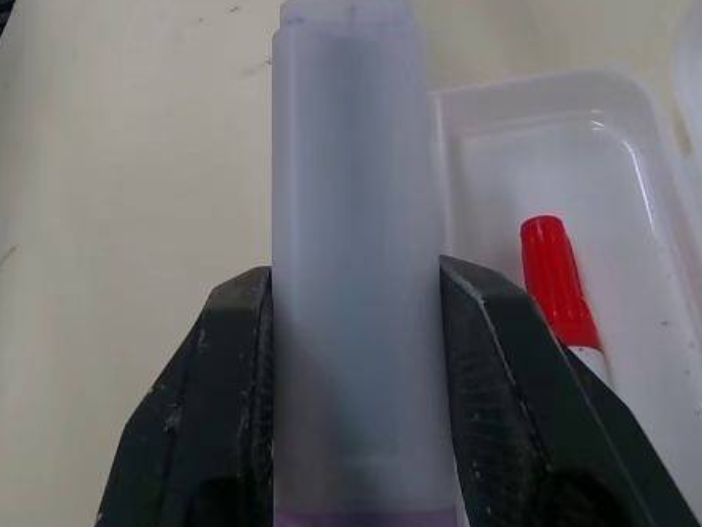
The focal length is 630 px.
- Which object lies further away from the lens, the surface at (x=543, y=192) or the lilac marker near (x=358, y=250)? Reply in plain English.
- I think the surface at (x=543, y=192).
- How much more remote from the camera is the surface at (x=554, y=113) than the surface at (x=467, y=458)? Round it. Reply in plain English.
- Approximately 9 cm.
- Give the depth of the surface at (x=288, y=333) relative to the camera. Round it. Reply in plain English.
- Roughly 9 cm from the viewpoint.
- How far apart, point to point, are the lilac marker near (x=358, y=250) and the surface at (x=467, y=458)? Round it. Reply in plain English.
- 3 cm
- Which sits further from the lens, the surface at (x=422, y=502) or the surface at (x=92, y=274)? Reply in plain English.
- The surface at (x=92, y=274) is further away.
